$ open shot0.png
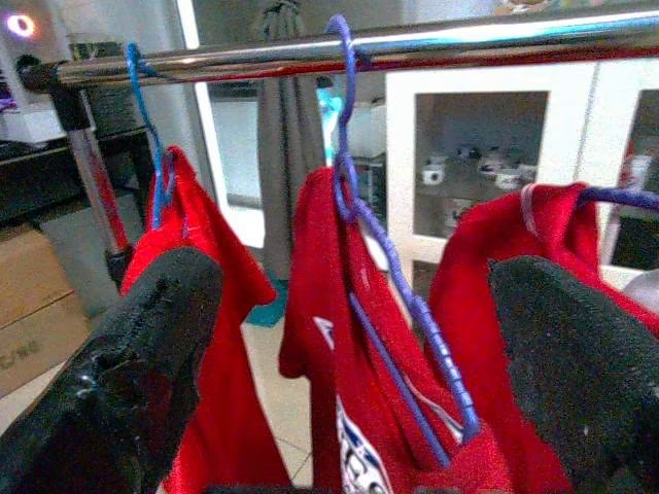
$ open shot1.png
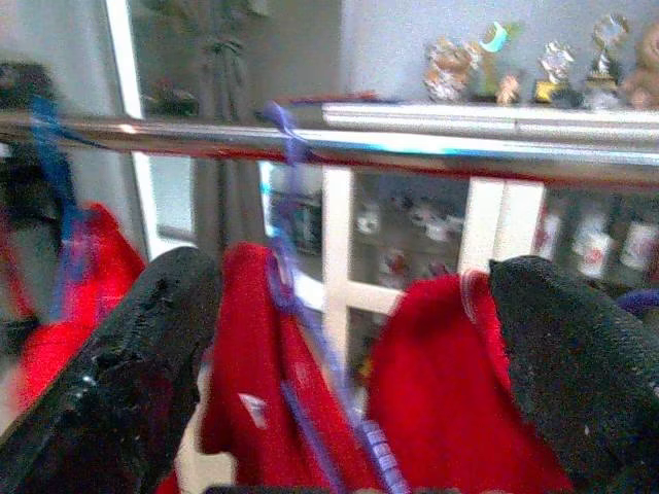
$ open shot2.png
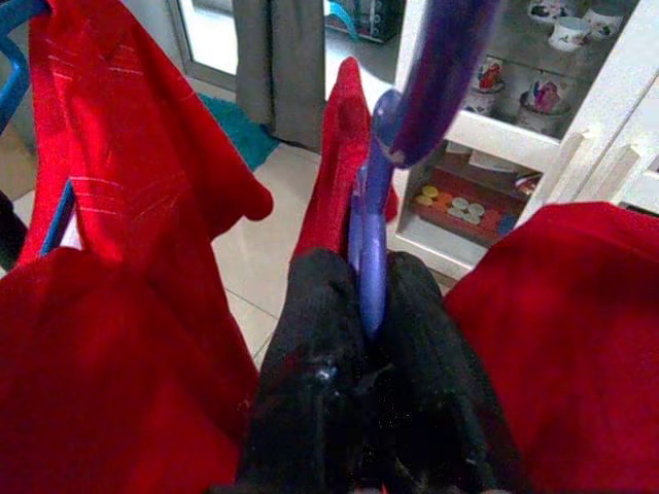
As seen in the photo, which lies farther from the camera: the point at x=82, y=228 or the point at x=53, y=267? the point at x=82, y=228
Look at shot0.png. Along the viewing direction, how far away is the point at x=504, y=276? 3.8 inches, roughly.
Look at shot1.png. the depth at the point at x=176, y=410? Estimated at 2.9 inches.
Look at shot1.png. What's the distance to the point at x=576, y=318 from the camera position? I'd estimate 2.8 inches.
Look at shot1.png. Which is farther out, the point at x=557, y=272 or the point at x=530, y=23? The point at x=530, y=23 is the more distant one.
